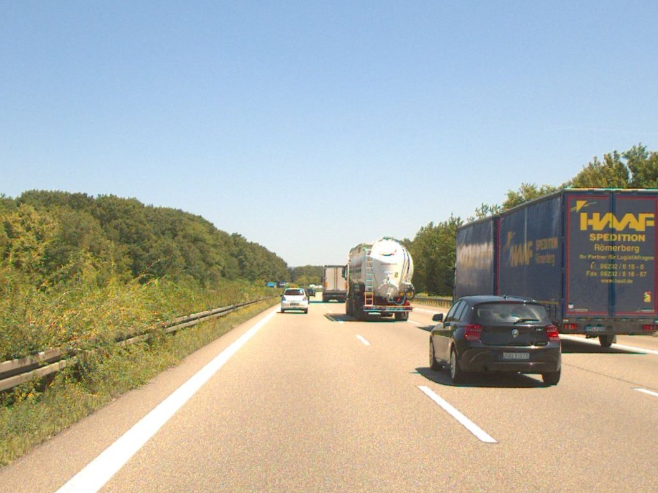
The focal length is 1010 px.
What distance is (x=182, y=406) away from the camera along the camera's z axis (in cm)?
1285

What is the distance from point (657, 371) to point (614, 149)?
138 ft

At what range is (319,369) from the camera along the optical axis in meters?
19.3

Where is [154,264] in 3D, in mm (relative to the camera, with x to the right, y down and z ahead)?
(-3532, 357, 20382)

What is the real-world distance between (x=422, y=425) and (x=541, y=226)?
17.5 metres

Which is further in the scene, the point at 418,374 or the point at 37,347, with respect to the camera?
the point at 418,374

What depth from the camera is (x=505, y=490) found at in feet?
25.2

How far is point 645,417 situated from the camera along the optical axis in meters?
12.4

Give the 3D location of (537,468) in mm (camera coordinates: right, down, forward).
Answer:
(1792, 1820, 8613)

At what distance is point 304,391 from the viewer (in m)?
15.1

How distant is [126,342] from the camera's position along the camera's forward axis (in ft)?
58.8

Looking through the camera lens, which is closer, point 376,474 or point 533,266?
point 376,474

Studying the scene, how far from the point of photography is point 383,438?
10.3 meters

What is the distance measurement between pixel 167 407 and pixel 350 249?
4743 centimetres

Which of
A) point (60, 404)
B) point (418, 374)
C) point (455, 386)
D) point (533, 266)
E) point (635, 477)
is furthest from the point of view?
point (533, 266)

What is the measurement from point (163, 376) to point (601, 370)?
28.0ft

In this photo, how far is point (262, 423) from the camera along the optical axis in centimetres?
1143

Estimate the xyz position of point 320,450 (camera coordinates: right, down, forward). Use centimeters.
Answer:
(-8, 185, 953)

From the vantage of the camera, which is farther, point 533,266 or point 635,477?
point 533,266

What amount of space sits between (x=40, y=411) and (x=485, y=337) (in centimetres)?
689

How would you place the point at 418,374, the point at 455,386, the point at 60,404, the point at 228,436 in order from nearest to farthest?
1. the point at 228,436
2. the point at 60,404
3. the point at 455,386
4. the point at 418,374

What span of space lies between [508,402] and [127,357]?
607 centimetres

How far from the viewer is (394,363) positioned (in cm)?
2066
